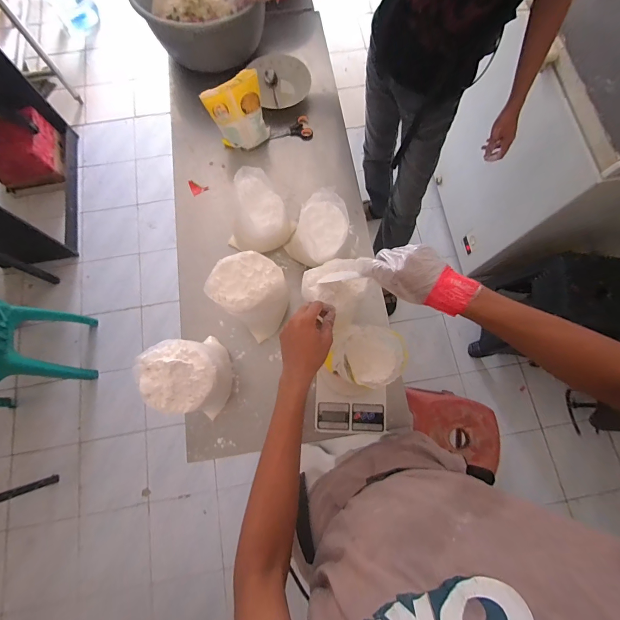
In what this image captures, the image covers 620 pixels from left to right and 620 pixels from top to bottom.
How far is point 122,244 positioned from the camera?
67.54 inches

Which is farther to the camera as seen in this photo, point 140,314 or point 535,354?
point 140,314

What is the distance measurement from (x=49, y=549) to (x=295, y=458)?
1.62 meters

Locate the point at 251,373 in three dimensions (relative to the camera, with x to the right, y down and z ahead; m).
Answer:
(-0.136, 0.148, 0.724)

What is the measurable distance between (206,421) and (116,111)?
7.185 ft

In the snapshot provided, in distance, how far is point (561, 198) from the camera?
1.06 metres

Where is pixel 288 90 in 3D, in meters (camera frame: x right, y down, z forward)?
(-0.065, -0.644, 0.920)

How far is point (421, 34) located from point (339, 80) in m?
1.53

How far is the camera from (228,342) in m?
0.74

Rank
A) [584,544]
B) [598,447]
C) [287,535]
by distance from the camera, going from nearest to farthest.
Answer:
[584,544], [287,535], [598,447]

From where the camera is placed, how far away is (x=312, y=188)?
85.9 cm

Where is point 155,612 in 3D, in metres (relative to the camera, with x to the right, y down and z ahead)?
(-0.629, 1.231, 1.275)

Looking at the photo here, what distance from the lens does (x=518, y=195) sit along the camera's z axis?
1.23m

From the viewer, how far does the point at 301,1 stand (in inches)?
39.91

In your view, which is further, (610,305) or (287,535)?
(610,305)

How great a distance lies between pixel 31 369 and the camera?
4.082 ft

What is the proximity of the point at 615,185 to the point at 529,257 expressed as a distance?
0.40 m

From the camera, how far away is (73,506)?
1.39 meters

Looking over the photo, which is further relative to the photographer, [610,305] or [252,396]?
[610,305]

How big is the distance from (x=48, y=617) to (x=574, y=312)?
2303mm

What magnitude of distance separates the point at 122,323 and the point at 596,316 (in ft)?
6.56

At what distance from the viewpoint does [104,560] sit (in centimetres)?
131.9

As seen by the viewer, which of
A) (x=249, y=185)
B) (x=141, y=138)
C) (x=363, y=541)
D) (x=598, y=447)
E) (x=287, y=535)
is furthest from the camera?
(x=141, y=138)
